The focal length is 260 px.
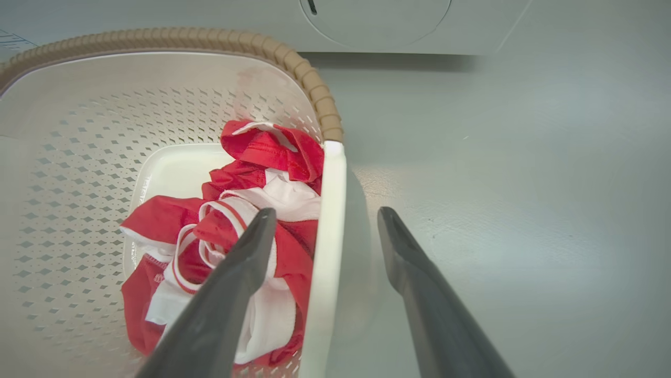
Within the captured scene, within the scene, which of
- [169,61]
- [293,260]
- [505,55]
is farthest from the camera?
[505,55]

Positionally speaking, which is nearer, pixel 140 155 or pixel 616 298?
pixel 616 298

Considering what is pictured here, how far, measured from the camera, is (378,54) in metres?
0.27

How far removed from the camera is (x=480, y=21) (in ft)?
0.68

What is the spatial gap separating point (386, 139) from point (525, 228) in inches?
5.55

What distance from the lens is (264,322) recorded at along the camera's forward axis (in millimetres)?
137

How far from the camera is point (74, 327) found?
20.0 cm

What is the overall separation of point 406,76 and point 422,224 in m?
0.15

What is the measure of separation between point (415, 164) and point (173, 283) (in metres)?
0.21

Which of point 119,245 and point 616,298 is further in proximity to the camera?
point 119,245

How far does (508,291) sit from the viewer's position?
0.20m

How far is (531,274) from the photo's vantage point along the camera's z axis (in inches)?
7.94

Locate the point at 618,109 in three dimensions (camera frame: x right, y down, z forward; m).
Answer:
(0.237, -0.083, 0.203)

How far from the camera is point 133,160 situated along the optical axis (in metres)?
0.27

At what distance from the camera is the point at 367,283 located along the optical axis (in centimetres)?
23.1

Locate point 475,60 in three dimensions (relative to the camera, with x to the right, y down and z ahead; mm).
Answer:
(132, -140, 238)

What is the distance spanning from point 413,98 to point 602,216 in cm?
18.4

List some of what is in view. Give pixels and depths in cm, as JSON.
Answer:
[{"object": "basket", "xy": [157, 37], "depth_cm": 16.3}, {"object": "garment", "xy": [261, 151], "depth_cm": 19.5}]
